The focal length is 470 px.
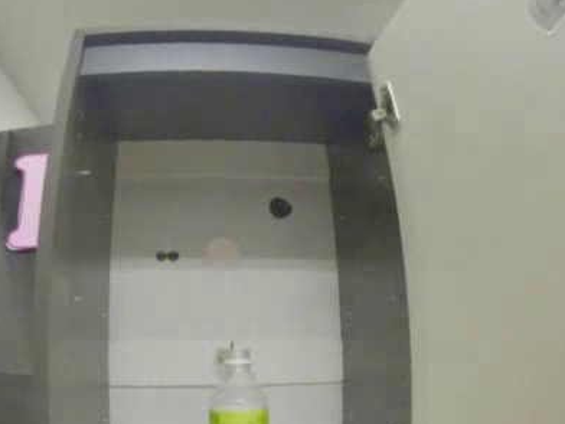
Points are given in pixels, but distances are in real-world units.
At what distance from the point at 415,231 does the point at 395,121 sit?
6.01 inches

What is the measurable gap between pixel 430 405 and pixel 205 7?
2930 millimetres

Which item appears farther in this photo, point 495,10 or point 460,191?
point 460,191

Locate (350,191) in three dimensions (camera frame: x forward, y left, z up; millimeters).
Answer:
(718, -107, 40)

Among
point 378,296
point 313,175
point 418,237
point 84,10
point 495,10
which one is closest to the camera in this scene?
point 495,10

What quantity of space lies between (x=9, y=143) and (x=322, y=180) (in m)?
1.058

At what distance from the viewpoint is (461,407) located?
34.3 cm

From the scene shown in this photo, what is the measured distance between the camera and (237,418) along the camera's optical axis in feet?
1.371

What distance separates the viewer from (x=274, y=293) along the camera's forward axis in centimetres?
74.4

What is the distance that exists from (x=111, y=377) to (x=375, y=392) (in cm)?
40.0

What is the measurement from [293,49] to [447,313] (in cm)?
43.5

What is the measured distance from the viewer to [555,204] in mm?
277

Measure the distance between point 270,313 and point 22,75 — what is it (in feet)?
10.623

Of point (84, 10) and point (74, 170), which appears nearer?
point (74, 170)

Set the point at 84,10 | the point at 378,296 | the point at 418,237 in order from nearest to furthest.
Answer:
the point at 418,237
the point at 378,296
the point at 84,10

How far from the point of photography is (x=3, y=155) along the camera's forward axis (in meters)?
1.268

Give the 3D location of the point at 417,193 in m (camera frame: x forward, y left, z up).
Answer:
(0.476, -0.143, 0.026)

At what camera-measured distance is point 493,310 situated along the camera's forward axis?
333mm

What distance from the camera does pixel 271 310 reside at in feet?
2.396

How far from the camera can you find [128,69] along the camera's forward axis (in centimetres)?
55.0

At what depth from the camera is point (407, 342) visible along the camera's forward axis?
0.492 metres

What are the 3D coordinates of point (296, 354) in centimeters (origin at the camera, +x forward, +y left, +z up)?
(70.6, -2.6, -25.6)

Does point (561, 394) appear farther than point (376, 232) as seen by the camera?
No
